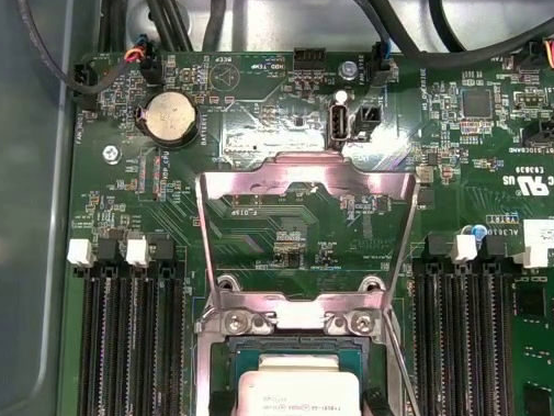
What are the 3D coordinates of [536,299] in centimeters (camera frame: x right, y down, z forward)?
(8.8, 3.1, 14.5)

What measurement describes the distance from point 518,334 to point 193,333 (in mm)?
117

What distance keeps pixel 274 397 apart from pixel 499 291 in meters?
0.091

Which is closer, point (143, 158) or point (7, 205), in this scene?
point (7, 205)

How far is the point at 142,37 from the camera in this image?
0.163m

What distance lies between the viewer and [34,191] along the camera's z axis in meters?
0.152

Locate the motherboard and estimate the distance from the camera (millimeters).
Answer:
(286, 105), 178 millimeters

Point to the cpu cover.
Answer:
(309, 175)

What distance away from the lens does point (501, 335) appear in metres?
0.156

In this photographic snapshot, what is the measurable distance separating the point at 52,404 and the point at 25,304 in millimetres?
41

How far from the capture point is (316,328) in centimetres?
15.7

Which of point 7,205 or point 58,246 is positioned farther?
point 58,246

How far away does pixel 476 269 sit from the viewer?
0.158 metres

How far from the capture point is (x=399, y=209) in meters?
0.170

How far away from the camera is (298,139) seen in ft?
0.574

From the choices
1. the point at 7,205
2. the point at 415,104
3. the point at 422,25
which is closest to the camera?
the point at 7,205

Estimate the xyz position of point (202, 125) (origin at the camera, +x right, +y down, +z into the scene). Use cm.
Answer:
(-3.0, -3.3, 17.6)

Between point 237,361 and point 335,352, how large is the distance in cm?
3.5

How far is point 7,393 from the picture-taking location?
5.24 inches
